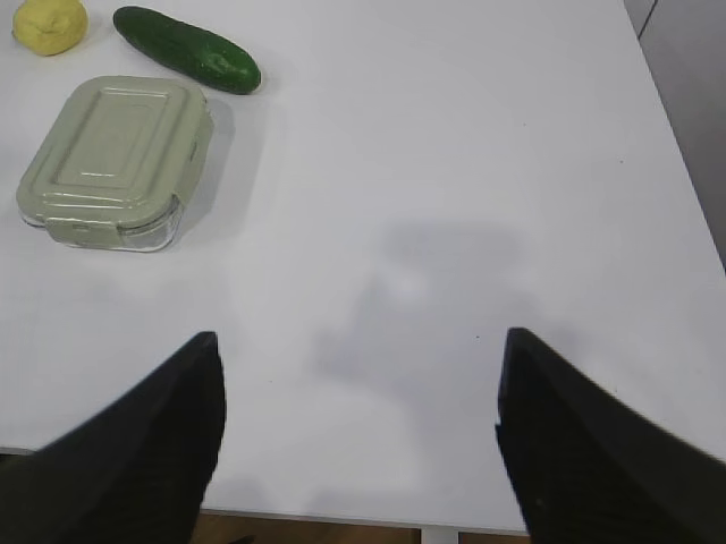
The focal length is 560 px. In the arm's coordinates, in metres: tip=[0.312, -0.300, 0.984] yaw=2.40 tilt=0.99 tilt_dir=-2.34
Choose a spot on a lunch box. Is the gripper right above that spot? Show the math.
Lunch box: at (111, 159)
Going straight down, the gripper lands at: (340, 516)
Error right in the image ≈ -0.155 m
Error up in the image ≈ 0.217 m
Image right, in the arm's axes = (cos(yaw), sin(yaw)) = (cos(2.40), sin(2.40)) = (-0.737, 0.675)
Image up, in the arm's axes = (-sin(yaw), cos(yaw)) = (-0.675, -0.737)
Move = error right · image right + error up · image up = -0.155 · (-0.737, 0.675) + 0.217 · (-0.675, -0.737) = (-0.032, -0.265) m
Target = tip + move = (0.312, -0.300) + (-0.032, -0.265) = (0.280, -0.565) m
Distance to move = √((-0.032)² + (-0.265)²) = 0.267 m
Lined up (within 0.02 m)? 0.267 ≥ 0.02, so no
